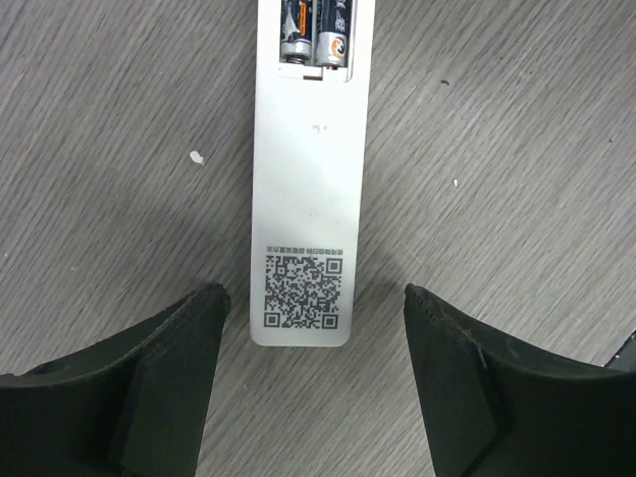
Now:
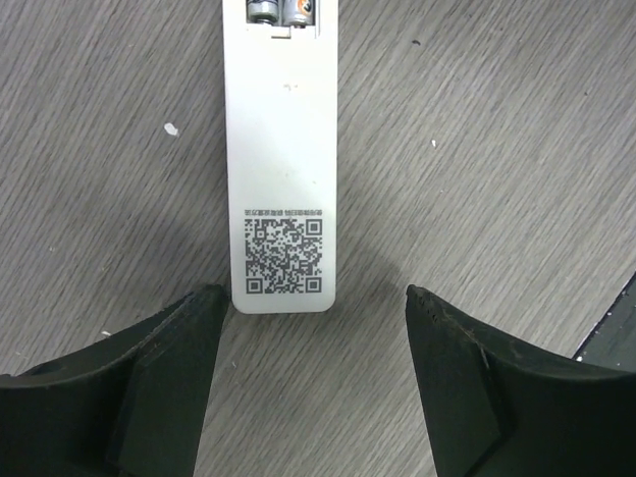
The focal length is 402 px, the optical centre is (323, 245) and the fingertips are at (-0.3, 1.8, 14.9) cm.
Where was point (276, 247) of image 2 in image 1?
[295, 284]
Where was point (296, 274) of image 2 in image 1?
[313, 310]
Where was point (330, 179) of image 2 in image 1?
[353, 221]
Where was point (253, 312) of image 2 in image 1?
[269, 344]
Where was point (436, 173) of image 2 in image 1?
[456, 212]
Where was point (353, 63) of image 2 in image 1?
[380, 100]
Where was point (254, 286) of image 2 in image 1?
[271, 320]
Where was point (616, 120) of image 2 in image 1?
out of view
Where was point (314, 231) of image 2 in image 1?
[334, 270]
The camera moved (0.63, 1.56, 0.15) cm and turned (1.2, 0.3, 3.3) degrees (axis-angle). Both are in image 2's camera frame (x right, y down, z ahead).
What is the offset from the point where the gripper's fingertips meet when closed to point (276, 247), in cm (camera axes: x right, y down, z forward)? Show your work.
Same point in image 1: (295, 284)
Lens distortion: small
With the camera's turn undone = (295, 284) rotated by (-1.2, -0.3, -3.3) degrees = (295, 294)
Parallax in y = 294 - 247 = 47 px
Pixels from centre = 294 - 245 = 49 px
Depth = (focal length * move down - pixels from centre * move ahead) / parallax = (402 * 1.56 - 49 * 0.15) / 47 = (627.12 - 7.35) / 47 = 619.77 / 47 = 13.2 cm
Right of the camera = (x - centre x) * depth / focal length = (276 - 323) * 13.2 / 402 = -1.5 cm
Down from the camera = (y - centre y) * depth / focal length = (247 - 245) * 13.2 / 402 = 0.1 cm
Offset = (right, down, depth) - fingertips = (-1.5, 0.1, 13.2) - (-0.3, 1.8, 14.9) = (-1.2, -1.7, -1.7) cm
If I closed now, would that point be between the fingertips? no
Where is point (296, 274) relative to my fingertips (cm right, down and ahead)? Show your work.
Same point in image 1: (313, 310)
Lens distortion: small
With the camera's turn undone = (313, 310) rotated by (-1.2, -0.3, -3.3) degrees = (315, 319)
Parallax in y = 319 - 274 = 45 px
Pixels from centre = 319 - 245 = 74 px
Depth = (focal length * move down - pixels from centre * move ahead) / parallax = (402 * 1.56 - 74 * 0.15) / 45 = (627.12 - 11.1) / 45 = 616.02 / 45 = 13.7 cm
Right of the camera = (x - centre x) * depth / focal length = (296 - 323) * 13.7 / 402 = -0.9 cm
Down from the camera = (y - centre y) * depth / focal length = (274 - 245) * 13.7 / 402 = 1.0 cm
Offset = (right, down, depth) - fingertips = (-0.9, 1.0, 13.7) - (-0.3, 1.8, 14.9) = (-0.6, -0.8, -1.2) cm
If I closed now, would that point be between the fingertips? maybe
